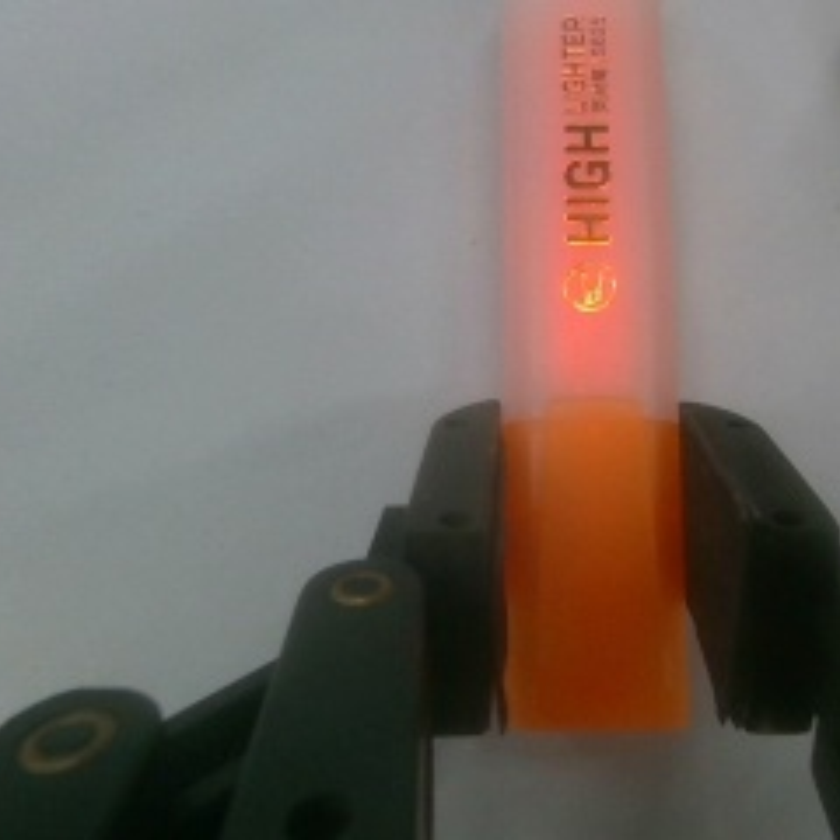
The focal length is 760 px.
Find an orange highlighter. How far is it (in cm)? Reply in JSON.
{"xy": [593, 540], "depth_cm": 8.2}
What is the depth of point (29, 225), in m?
0.119
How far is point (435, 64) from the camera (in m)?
0.130
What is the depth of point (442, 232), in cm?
12.3
